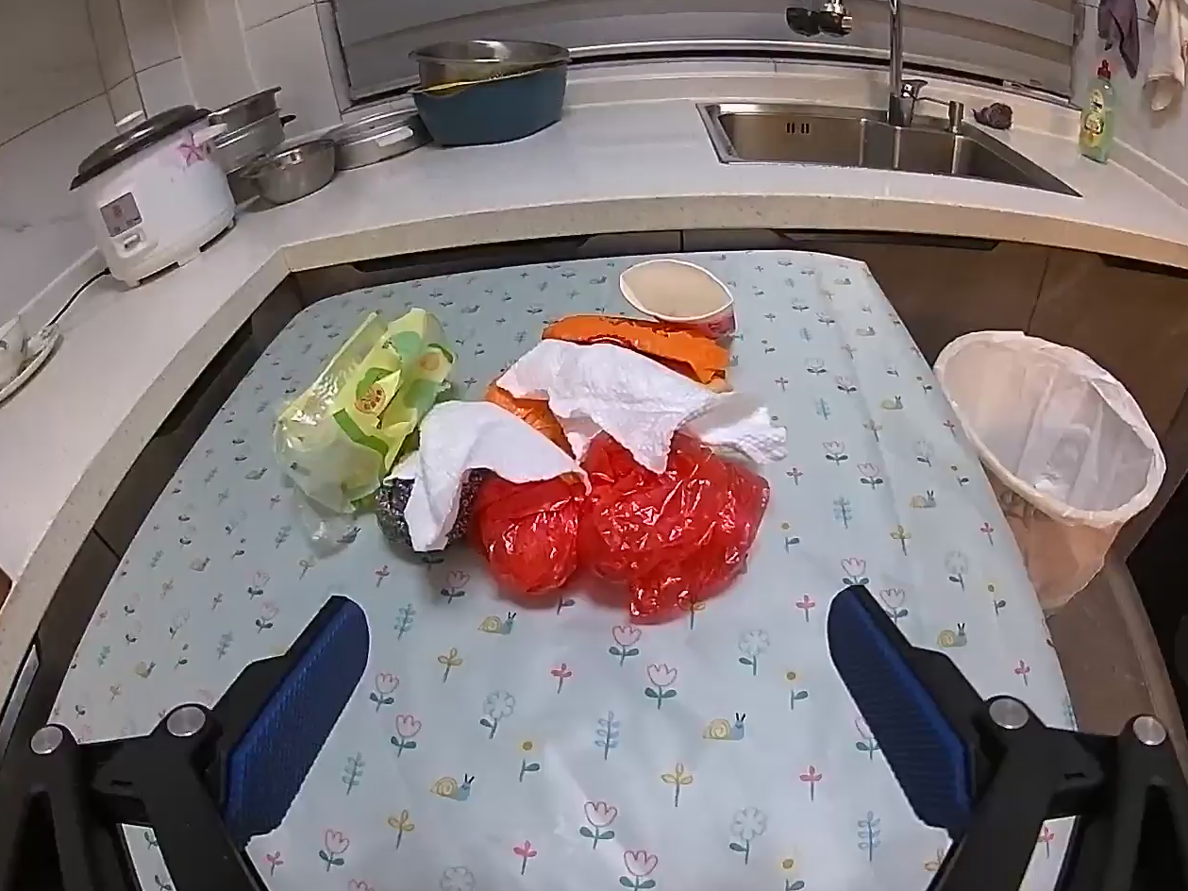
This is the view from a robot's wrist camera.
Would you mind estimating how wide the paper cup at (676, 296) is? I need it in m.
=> 0.049m.
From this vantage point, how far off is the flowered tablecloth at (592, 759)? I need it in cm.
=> 24.6cm.
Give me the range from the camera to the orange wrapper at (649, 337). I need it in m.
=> 0.414m.
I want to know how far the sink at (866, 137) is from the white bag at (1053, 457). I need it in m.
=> 0.727m.
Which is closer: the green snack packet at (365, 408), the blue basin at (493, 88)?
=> The green snack packet.
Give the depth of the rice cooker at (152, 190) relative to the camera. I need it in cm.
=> 59.6cm.
